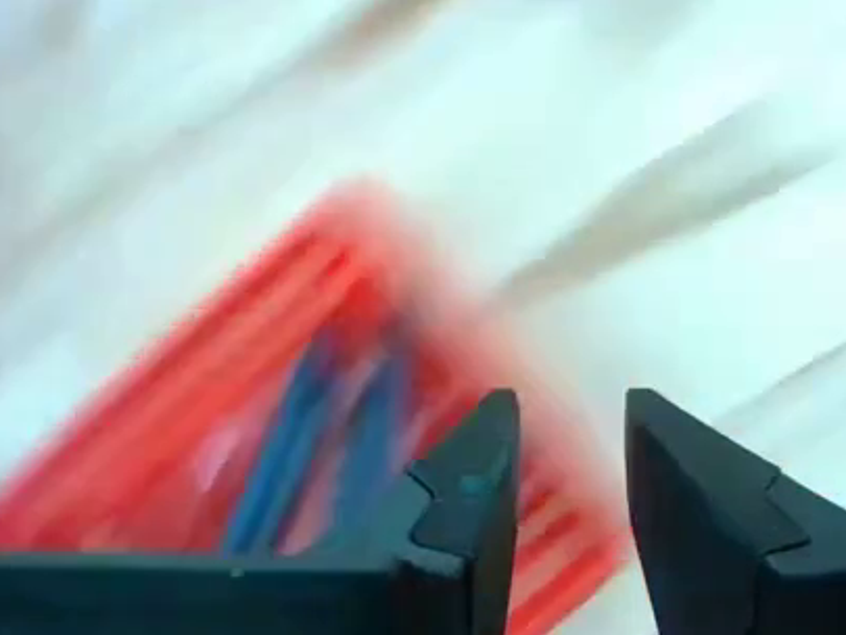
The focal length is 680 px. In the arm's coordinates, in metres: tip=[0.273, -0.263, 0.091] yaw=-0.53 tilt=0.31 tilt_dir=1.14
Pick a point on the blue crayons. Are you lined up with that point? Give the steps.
Blue crayons: pixel (312, 445)
Going straight down, the gripper lands at: (560, 353)
Gap right in the picture ≈ -0.075 m
Gap up in the picture ≈ -0.028 m
Picture right, in the arm's axes = (cos(yaw), sin(yaw)) = (cos(-0.53), sin(-0.53)) = (0.863, -0.506)
Picture up, in the arm's axes = (-sin(yaw), cos(yaw)) = (0.506, 0.863)
Move = gap right * picture right + gap up * picture up = -0.075 * (0.863, -0.506) + (-0.028) * (0.506, 0.863) = (-0.079, 0.014) m
New position = tip + move = (0.273, -0.263) + (-0.079, 0.014) = (0.194, -0.249) m
Distance to move = sqrt((-0.079)^2 + 0.014^2) = 0.080 m
Lined up (within 0.02 m)? 0.080 >= 0.02, so no
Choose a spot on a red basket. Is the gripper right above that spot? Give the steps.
Red basket: pixel (241, 466)
Going straight down, the gripper lands at: (560, 353)
Gap right in the picture ≈ -0.098 m
Gap up in the picture ≈ -0.034 m
Picture right, in the arm's axes = (cos(yaw), sin(yaw)) = (cos(-0.53), sin(-0.53)) = (0.863, -0.506)
Picture up, in the arm's axes = (-sin(yaw), cos(yaw)) = (0.506, 0.863)
Move = gap right * picture right + gap up * picture up = -0.098 * (0.863, -0.506) + (-0.034) * (0.506, 0.863) = (-0.102, 0.020) m
New position = tip + move = (0.273, -0.263) + (-0.102, 0.020) = (0.171, -0.243) m
Distance to move = sqrt((-0.102)^2 + 0.020^2) = 0.104 m
Lined up (within 0.02 m)? 0.104 >= 0.02, so no
